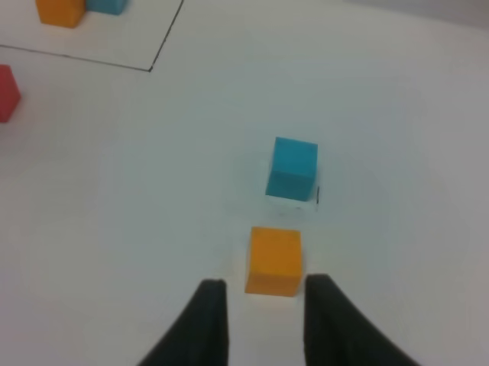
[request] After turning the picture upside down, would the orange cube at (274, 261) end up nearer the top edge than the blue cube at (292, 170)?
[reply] yes
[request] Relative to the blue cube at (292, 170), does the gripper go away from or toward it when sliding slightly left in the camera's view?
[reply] away from
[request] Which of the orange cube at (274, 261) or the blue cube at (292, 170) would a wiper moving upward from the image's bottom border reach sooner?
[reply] the orange cube
